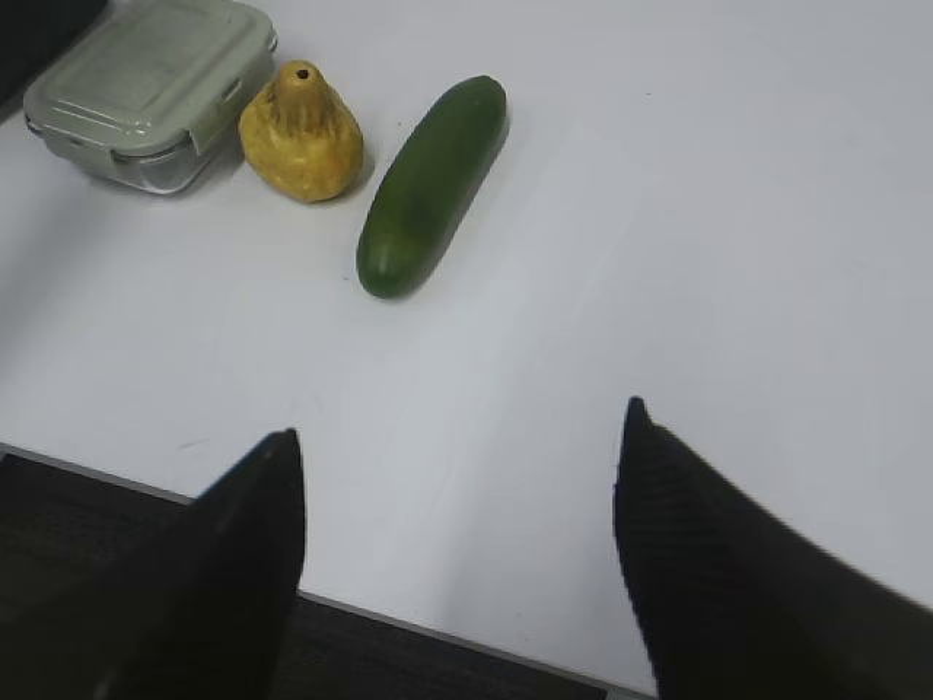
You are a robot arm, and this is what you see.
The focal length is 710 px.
- Do you need to move left to be aligned with the cucumber at (430, 181)? Answer yes or no.
- Yes.
- I need the approach-axis distance from the fingertips to the cucumber at (430, 181).
- 30.7 cm.
